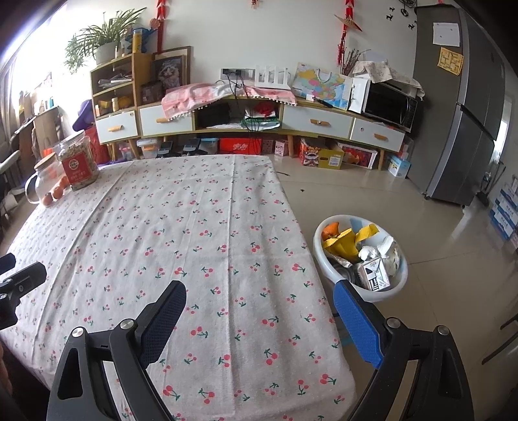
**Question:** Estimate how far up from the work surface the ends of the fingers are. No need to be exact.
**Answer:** 10 cm.

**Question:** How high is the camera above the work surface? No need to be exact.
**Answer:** 21 cm.

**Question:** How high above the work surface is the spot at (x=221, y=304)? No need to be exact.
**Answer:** 0 cm.

